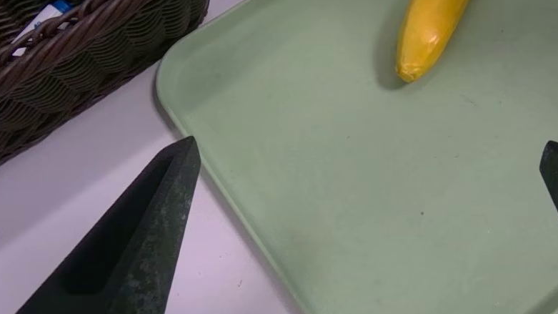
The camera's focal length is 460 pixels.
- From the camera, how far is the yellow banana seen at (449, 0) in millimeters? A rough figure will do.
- 269 mm.
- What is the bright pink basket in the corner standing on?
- The basket isn't bright pink; it's dark brown, and it's on a white surface.
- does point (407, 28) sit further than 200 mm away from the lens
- Yes.
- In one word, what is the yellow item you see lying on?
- Tray
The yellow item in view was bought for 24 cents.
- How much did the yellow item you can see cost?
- It cost 24 cents.
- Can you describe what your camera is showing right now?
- I see a pale green tray on a white surface with a long yellow item on it, part of a dark brown woven basket at the upper left, and my dark gripper fingers at the edges.
